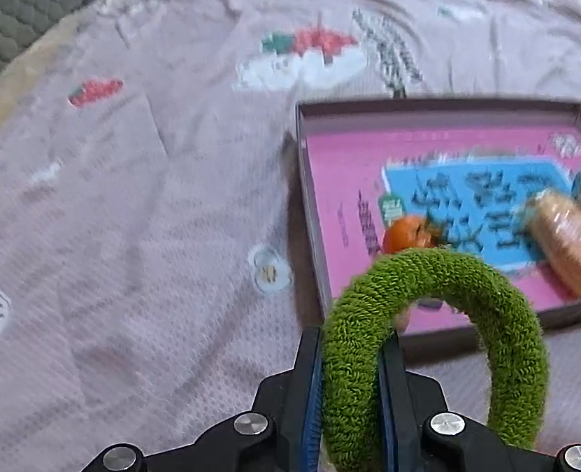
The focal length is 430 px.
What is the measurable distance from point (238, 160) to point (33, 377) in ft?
0.749

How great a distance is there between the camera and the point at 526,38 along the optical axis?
1.674ft

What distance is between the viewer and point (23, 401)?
8.36 inches

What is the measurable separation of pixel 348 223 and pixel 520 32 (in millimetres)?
472

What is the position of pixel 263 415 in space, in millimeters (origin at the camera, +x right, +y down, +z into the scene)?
(-6, 36, 82)

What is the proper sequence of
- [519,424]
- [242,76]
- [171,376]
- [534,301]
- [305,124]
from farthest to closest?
[242,76] > [305,124] > [534,301] > [171,376] > [519,424]

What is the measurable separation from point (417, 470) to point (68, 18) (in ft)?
3.164

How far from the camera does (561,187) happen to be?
1.033 ft

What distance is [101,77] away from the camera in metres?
0.468

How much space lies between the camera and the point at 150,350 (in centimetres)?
23.5

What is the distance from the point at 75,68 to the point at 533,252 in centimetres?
56.3

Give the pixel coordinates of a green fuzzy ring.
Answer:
(508, 344)

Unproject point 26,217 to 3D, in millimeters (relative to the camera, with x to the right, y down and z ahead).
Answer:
(-223, -14, 315)

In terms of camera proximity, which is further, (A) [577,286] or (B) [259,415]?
(A) [577,286]

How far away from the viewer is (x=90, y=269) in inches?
10.98

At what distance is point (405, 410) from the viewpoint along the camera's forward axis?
8.2cm

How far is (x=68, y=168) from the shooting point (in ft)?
1.167

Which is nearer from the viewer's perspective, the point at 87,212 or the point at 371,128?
the point at 87,212
